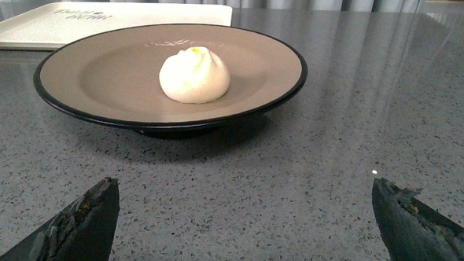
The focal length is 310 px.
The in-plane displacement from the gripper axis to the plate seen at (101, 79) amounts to 10.8 cm left and 4.1 cm down.
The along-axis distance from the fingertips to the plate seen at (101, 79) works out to 18.4 cm.
